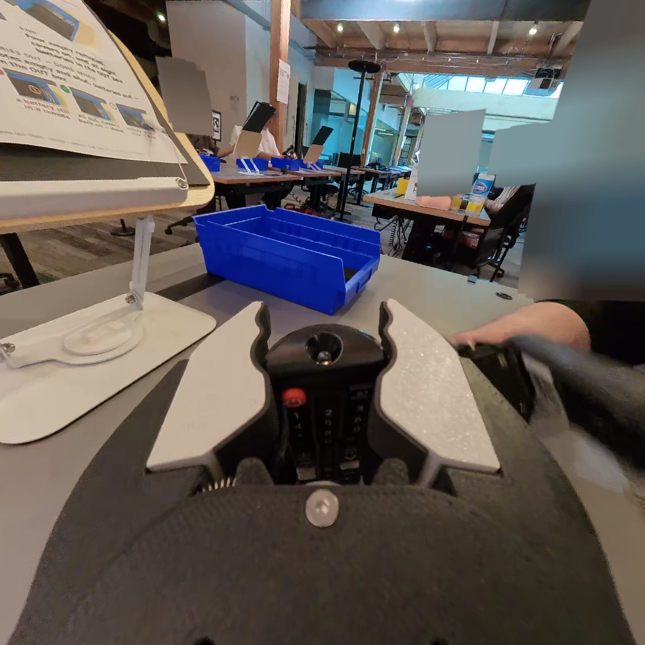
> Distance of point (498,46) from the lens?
4.985 m
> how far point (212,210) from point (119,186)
2.577 m
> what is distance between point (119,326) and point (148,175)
0.179 m
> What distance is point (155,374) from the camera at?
0.291 m
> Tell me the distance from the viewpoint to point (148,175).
0.279 m
